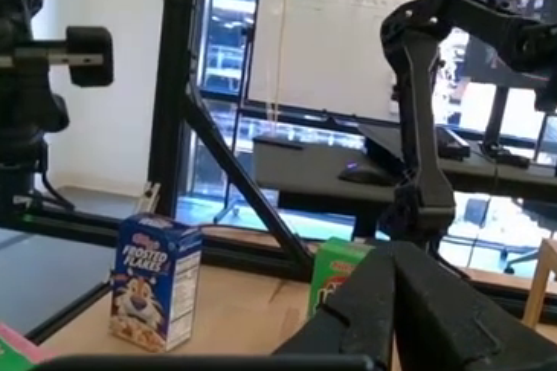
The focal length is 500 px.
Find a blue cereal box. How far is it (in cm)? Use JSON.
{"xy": [157, 254], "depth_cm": 47.6}
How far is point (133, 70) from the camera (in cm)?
336.9
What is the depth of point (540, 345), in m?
0.061
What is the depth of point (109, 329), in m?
0.519
